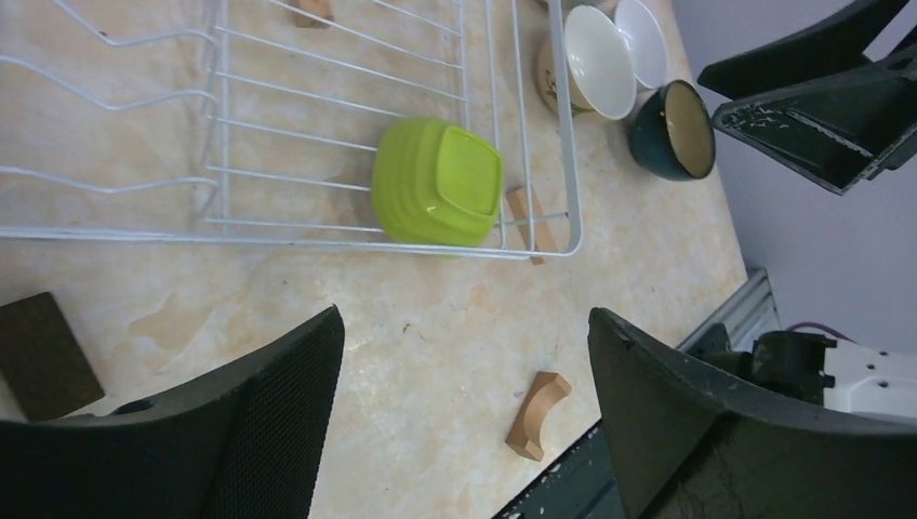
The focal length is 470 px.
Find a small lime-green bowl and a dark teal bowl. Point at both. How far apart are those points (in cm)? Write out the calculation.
Small lime-green bowl: pixel (437, 172), depth ≈ 31.0 cm
Dark teal bowl: pixel (673, 145), depth ≈ 53.0 cm
Difference in the image plane ≈ 26.5 cm
Depth difference = 53.0 − 31.0 = 22.0 cm
Distance = √(difference in the image plane² + depth difference²) = √(26.5² + 22.0²) = 34.4 cm
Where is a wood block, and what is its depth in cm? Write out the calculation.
Pixel: (548, 389)
Opposite edges: (521, 455), (557, 373)
Size in pixels = √((557 − 521)² + (455 − 373)²) = 90 px
True size ≈ 8.0 cm
Depth = focal length × true size / size in pixels = 470 × 8.0 / 90 = 41.8 cm
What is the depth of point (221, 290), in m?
0.288
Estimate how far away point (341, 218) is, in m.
0.343
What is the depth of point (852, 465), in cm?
5.0
